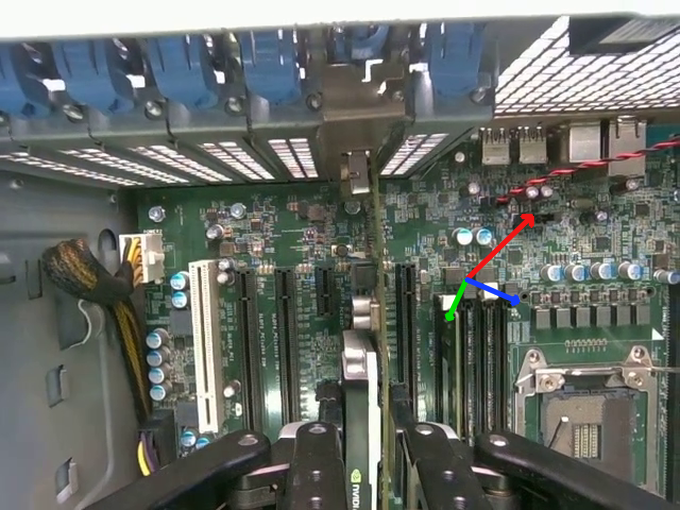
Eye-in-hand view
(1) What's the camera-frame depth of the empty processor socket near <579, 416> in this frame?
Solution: 21.9 cm or so.
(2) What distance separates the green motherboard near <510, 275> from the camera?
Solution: It's about 21.7 cm away.
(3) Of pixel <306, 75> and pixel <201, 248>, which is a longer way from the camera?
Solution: I think pixel <201, 248>.
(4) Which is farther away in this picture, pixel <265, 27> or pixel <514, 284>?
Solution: Pixel <514, 284> is further away.
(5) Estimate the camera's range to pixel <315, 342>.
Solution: Roughly 21.8 cm from the viewpoint.
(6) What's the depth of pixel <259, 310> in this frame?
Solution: 21.7 cm, roughly.
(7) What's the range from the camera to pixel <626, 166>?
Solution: Maybe 18.4 cm.
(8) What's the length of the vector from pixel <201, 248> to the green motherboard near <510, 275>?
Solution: They're about 16.1 cm apart.
